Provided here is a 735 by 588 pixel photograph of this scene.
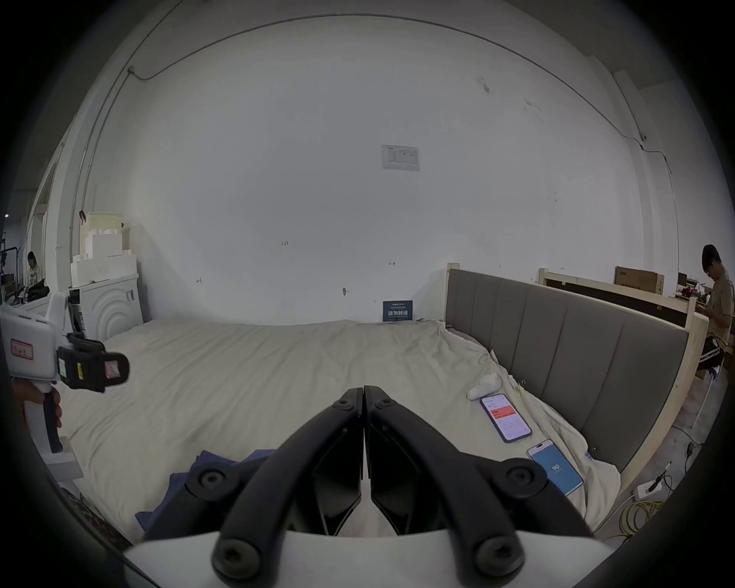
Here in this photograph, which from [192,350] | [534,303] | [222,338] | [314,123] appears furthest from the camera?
[314,123]

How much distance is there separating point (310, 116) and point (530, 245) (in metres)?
1.71

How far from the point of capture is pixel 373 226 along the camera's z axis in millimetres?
1179

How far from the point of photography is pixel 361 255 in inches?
47.43

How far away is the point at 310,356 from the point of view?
78.6 cm

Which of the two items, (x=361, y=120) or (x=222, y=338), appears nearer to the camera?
(x=222, y=338)

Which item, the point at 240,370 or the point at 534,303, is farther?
the point at 240,370

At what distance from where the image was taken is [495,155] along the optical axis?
1.13m

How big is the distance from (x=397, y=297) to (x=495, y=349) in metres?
0.68

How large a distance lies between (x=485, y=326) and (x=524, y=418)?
0.41 meters

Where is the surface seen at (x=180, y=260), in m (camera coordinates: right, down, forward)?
(-1.284, -0.234, 1.115)

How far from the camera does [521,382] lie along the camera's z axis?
1.658 feet

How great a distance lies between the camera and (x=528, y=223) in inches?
48.29

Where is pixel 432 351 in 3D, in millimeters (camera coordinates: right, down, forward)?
(246, 218, 797)

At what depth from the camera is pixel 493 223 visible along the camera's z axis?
1216 millimetres

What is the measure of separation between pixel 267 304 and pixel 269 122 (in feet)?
3.83

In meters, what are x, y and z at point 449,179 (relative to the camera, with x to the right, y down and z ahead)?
(0.498, -0.704, 1.150)

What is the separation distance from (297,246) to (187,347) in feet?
2.60

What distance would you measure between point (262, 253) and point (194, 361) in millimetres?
717

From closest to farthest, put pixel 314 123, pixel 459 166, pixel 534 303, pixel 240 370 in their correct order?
pixel 534 303, pixel 240 370, pixel 314 123, pixel 459 166

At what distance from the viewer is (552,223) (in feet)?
4.05

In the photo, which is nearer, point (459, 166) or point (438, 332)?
point (438, 332)

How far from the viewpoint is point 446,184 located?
115.6 centimetres
